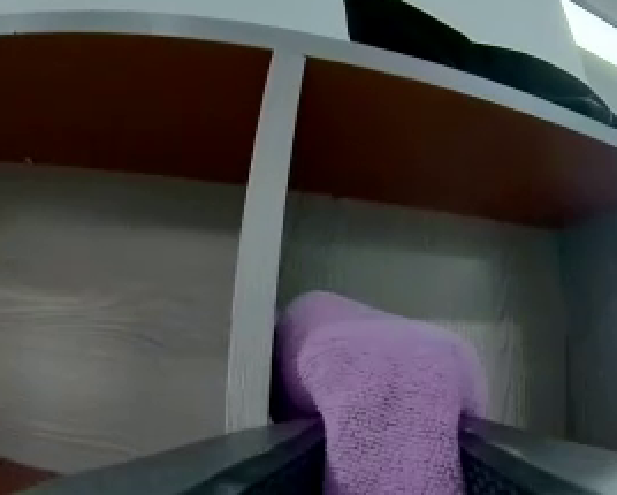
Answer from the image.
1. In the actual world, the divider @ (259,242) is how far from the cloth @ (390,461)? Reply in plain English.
Measured in 3D, the distance from the divider @ (259,242) to the cloth @ (390,461) is 6.7 cm.
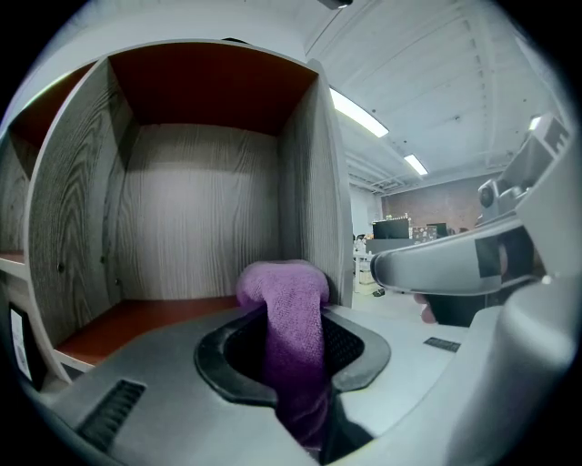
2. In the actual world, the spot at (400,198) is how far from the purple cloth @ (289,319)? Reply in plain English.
Measured in 3D, the distance from the spot at (400,198) to the purple cloth @ (289,319) is 551.0 cm.
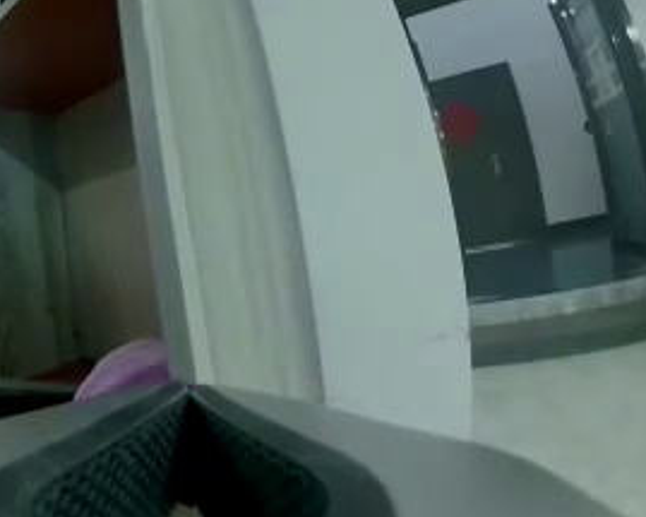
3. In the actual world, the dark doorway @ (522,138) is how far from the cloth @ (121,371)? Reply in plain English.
Measured in 3D, the distance from the dark doorway @ (522,138) to the cloth @ (121,371) is 362.4 cm.
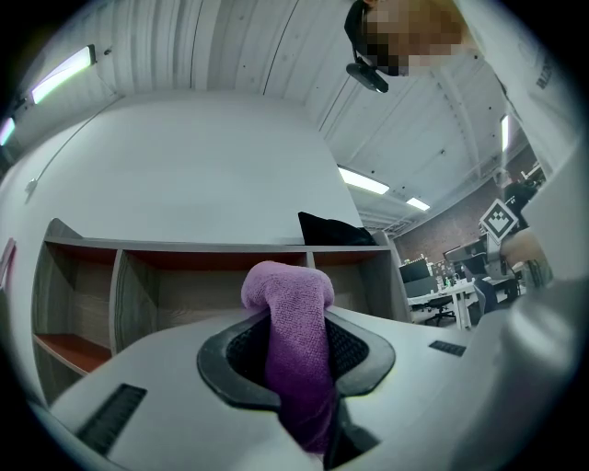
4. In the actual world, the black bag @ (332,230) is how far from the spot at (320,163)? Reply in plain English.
Measured in 3D, the distance from the black bag @ (332,230) to the spot at (320,163) is 46.5 cm.
